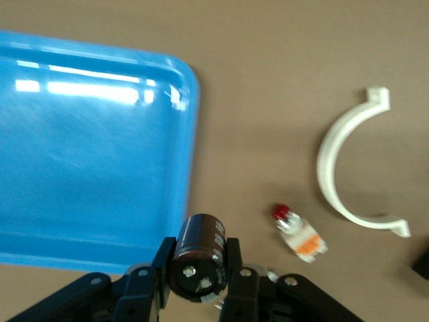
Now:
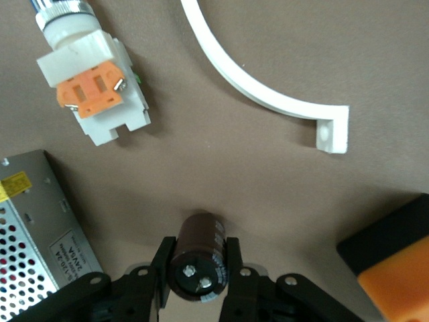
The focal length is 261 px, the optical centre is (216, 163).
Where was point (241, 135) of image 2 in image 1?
[357, 236]
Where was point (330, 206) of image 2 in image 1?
[401, 251]
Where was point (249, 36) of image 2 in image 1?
[352, 199]
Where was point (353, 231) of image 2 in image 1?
[415, 258]
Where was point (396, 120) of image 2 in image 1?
[419, 210]
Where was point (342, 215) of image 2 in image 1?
[408, 253]
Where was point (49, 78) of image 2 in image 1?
[293, 248]
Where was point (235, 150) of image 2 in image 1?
[355, 242]
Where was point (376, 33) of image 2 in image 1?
[401, 182]
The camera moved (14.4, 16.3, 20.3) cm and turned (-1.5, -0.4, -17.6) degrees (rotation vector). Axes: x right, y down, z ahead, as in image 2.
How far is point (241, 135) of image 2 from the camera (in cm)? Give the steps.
Match in image 1: (357, 236)
Lens distortion: small
Corrected for the turn = (357, 236) rotated by (1.5, 0.4, 17.6) degrees = (331, 268)
Disparity in y = 268 - 135 = 133 px
Pixels from centre = 268 - 163 = 105 px
Depth = (focal length * move down - pixels from centre * move ahead) / disparity = (261 * 16.3 - 105 * 20.3) / 133 = (4254.3 - 2131.5) / 133 = 2122.8 / 133 = 16.0 cm
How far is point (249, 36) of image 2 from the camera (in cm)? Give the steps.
Match in image 1: (352, 199)
Lens distortion: small
Corrected for the turn = (352, 199) rotated by (1.5, 0.4, 17.6) degrees = (337, 232)
Disparity in y = 232 - 36 = 196 px
Pixels from centre = 232 - 163 = 69 px
Depth = (focal length * move down - pixels from centre * move ahead) / disparity = (261 * 16.3 - 69 * 20.3) / 196 = (4254.3 - 1400.7) / 196 = 2853.6 / 196 = 14.6 cm
